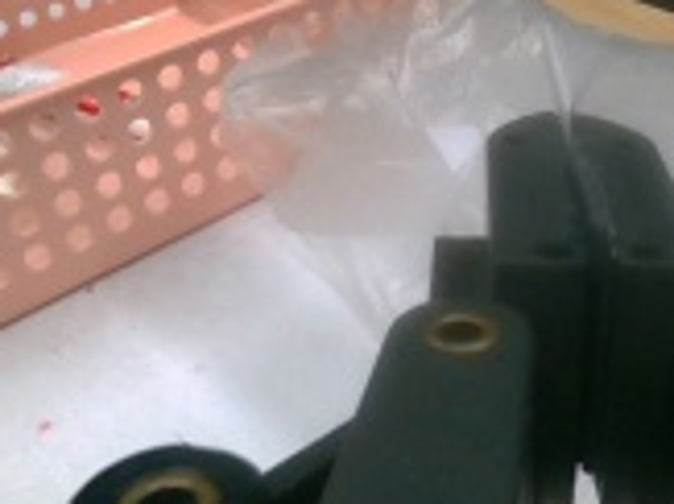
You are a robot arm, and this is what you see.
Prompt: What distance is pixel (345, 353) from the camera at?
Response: Maybe 12.0 in.

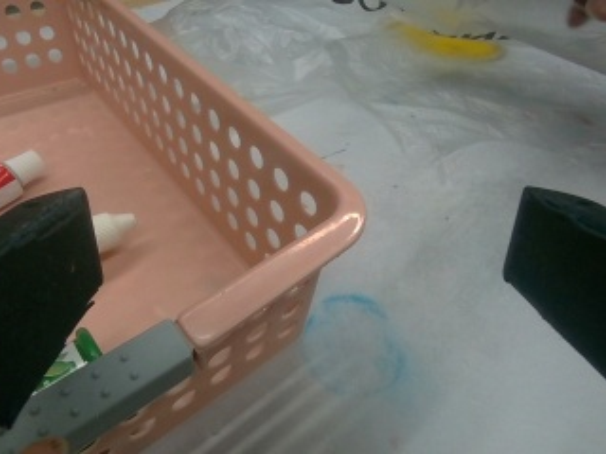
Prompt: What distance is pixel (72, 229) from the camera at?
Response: Maybe 2.9 in.

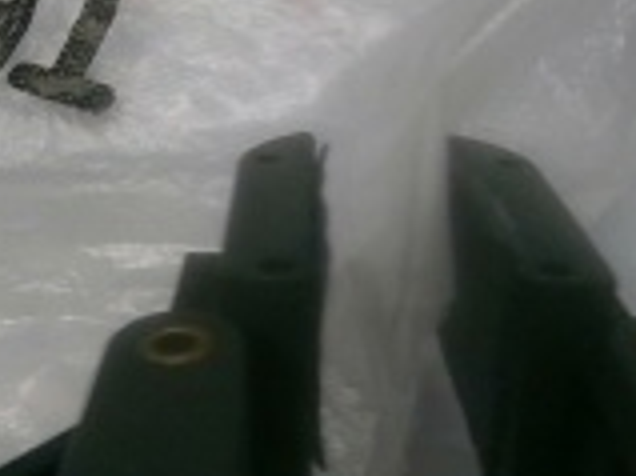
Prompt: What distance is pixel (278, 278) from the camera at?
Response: Maybe 3.1 in.

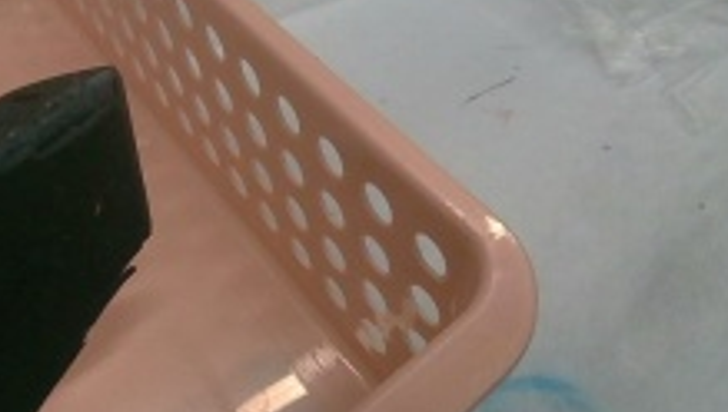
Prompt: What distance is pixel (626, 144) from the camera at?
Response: Maybe 9.2 in.

